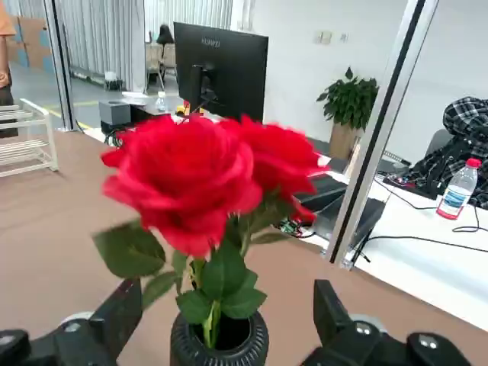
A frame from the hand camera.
remaining TCP advance to the black vase: 9 cm
the black vase vertical offset from gripper line, gripper frame: 9 cm down
